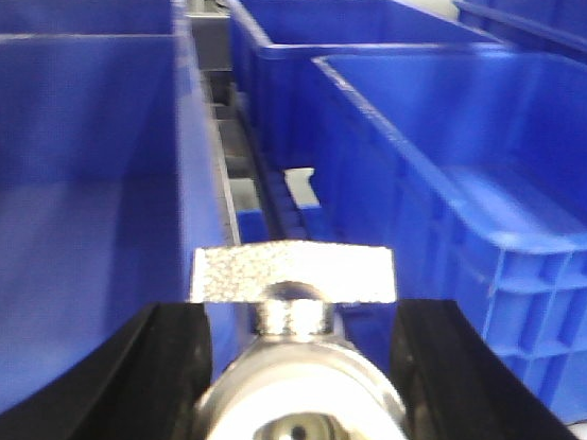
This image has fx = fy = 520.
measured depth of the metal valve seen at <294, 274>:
4.3 in
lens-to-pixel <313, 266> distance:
4.2 in
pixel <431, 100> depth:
25.2 in
